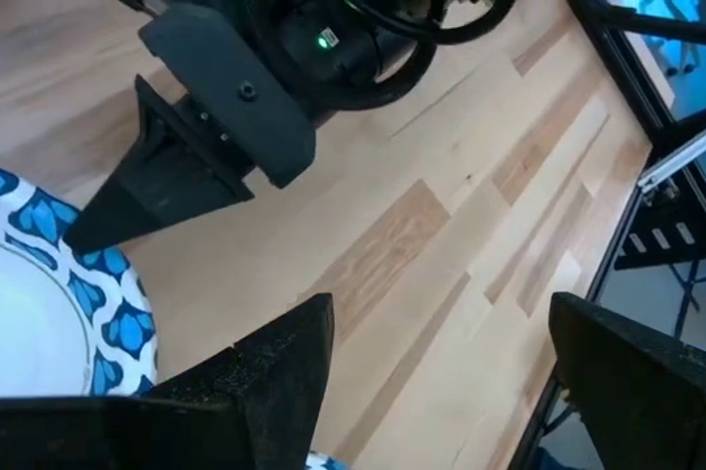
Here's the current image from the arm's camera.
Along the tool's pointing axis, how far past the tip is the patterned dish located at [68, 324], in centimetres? 8.5
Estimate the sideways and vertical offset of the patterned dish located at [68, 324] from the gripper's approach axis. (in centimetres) 17.9 left and 5.6 down
